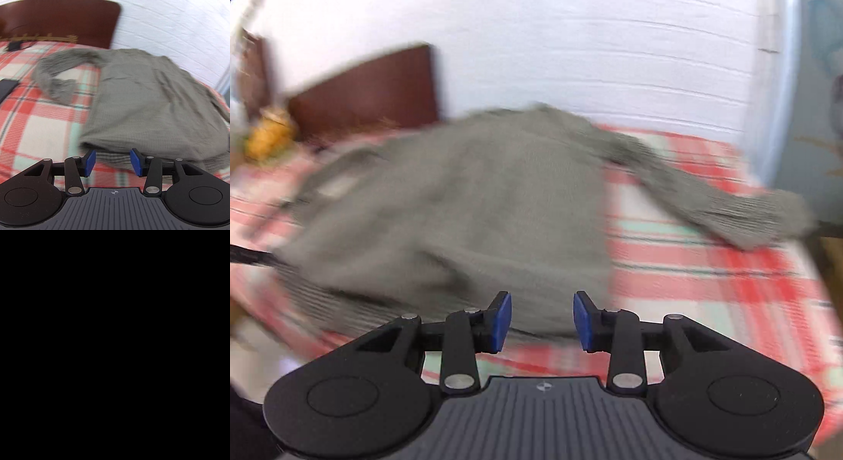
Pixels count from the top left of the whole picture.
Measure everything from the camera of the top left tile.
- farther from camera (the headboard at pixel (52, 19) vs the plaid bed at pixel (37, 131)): the headboard
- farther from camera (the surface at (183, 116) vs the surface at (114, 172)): the surface at (183, 116)
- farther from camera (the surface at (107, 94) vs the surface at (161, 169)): the surface at (107, 94)
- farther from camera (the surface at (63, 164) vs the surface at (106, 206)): the surface at (63, 164)
